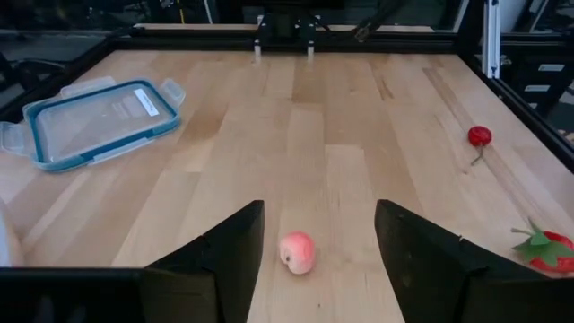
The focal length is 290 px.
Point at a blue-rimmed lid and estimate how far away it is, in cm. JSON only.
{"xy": [92, 126], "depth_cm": 38.8}
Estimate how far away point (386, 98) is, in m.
0.454
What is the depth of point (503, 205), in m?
0.291
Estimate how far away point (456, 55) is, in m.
0.583
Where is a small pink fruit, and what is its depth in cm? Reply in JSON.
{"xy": [296, 245], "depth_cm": 23.0}
